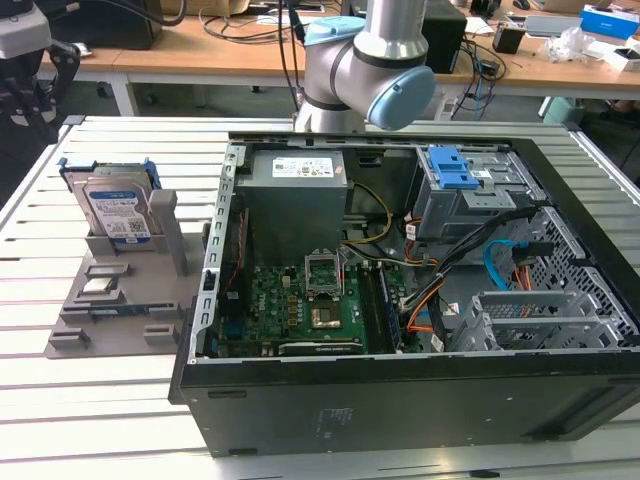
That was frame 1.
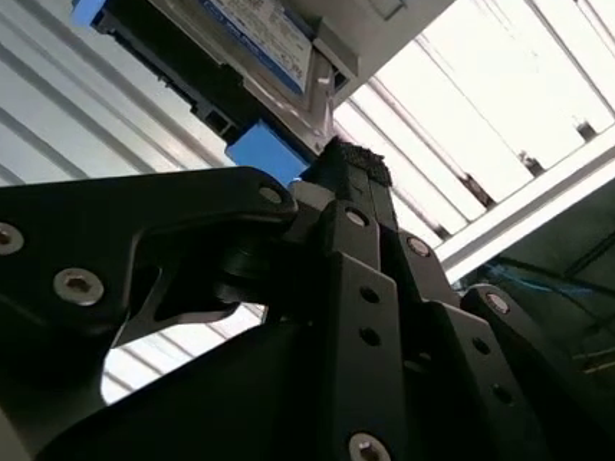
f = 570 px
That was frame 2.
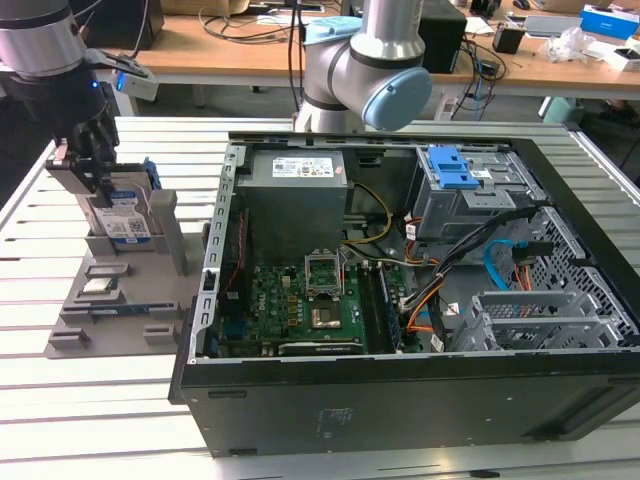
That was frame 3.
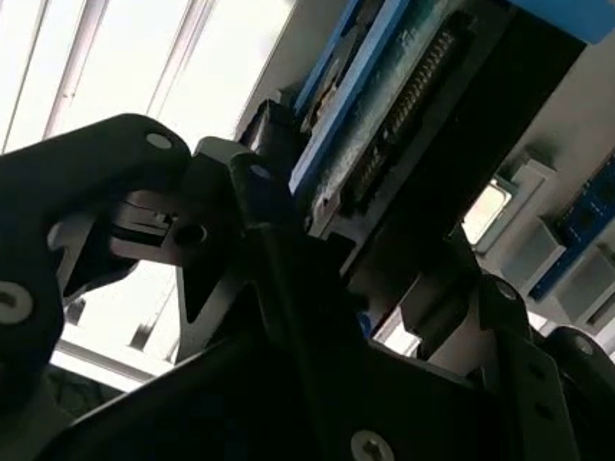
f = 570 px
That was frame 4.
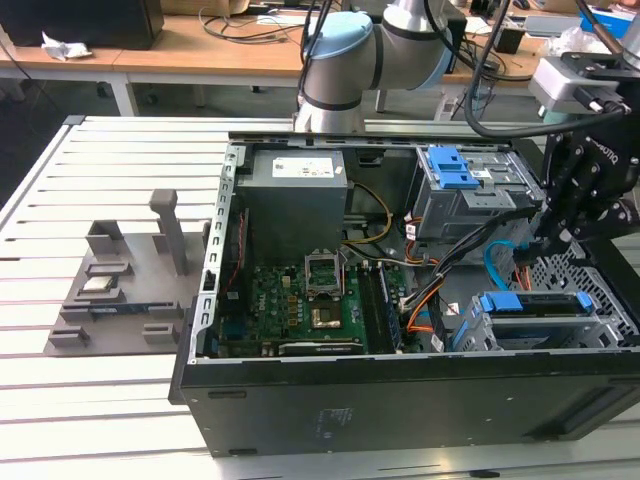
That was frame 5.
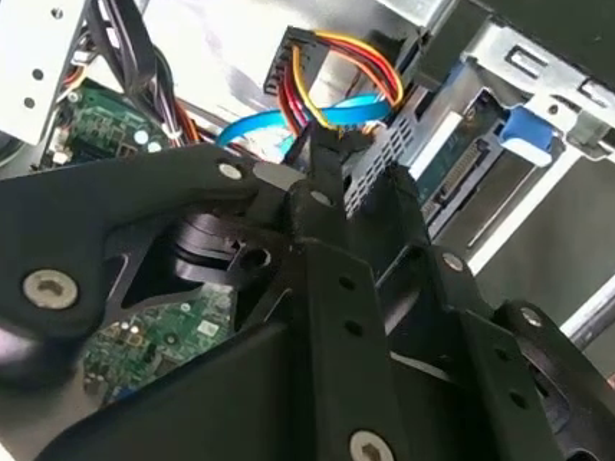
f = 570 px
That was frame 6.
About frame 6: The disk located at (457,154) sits 8 inches from the camera.
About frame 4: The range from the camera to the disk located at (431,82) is 4 inches.
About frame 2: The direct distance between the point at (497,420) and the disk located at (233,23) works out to 8 inches.
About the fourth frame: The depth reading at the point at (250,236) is 4 inches.
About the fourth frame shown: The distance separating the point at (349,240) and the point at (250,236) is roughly 1 inch.
